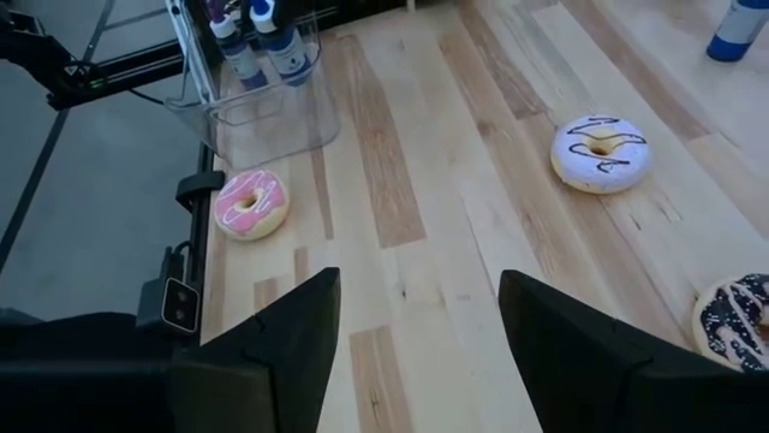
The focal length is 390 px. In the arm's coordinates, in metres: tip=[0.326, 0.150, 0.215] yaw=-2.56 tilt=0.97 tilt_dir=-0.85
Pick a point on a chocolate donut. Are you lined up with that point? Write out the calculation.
Chocolate donut: pixel (729, 314)
Spot straight below the gripper: (461, 408)
Offset right in the image ≈ 0.189 m
Offset up in the image ≈ 0.048 m
Image right, in the arm's axes = (cos(yaw), sin(yaw)) = (cos(-2.56), sin(-2.56)) = (-0.836, -0.549)
Image up, in the arm's axes = (-sin(yaw), cos(yaw)) = (0.549, -0.836)
Move = offset right · image right + offset up · image up = 0.189 · (-0.836, -0.549) + 0.048 · (0.549, -0.836) = (-0.132, -0.144) m
New position = tip + move = (0.326, 0.150) + (-0.132, -0.144) = (0.194, 0.006) m
Distance to move = √((-0.132)² + (-0.144)²) = 0.195 m
Lined up (within 0.02 m)? 0.195 ≥ 0.02, so no
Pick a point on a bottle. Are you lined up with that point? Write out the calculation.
Bottle: pixel (281, 42)
Spot straight below the gripper: (461, 408)
Offset right in the image ≈ -0.137 m
Offset up in the image ≈ 0.318 m
Image right, in the arm's axes = (cos(yaw), sin(yaw)) = (cos(-2.56), sin(-2.56)) = (-0.836, -0.549)
Image up, in the arm's axes = (-sin(yaw), cos(yaw)) = (0.549, -0.836)
Move = offset right · image right + offset up · image up = -0.137 · (-0.836, -0.549) + 0.318 · (0.549, -0.836) = (0.289, -0.191) m
New position = tip + move = (0.326, 0.150) + (0.289, -0.191) = (0.615, -0.041) m
Distance to move = √(0.289² + (-0.191)²) = 0.346 m
Lined up (within 0.02 m)? 0.346 ≥ 0.02, so no
